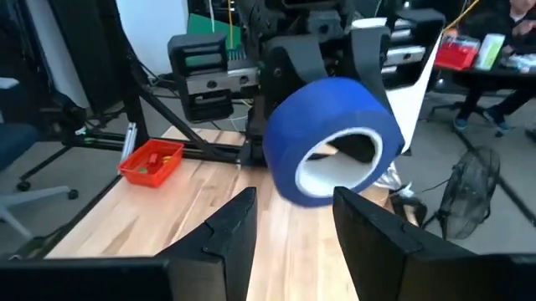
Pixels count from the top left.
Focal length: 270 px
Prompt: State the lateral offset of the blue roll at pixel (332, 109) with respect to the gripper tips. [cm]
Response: right 1.3 cm

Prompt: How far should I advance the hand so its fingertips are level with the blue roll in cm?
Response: approx. 1.3 cm

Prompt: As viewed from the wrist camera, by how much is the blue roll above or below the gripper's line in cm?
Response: up 3.2 cm

